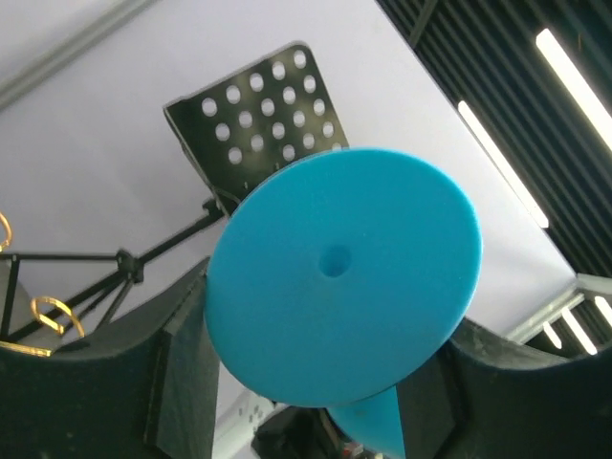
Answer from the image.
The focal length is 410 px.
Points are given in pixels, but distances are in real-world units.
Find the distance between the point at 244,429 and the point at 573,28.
Approx. 2241 millimeters

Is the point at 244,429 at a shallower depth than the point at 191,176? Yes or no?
Yes

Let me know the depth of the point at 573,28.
Approx. 1895 millimeters

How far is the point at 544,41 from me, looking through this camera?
Approx. 2082 millimeters

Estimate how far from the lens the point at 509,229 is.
Approx. 855 millimeters

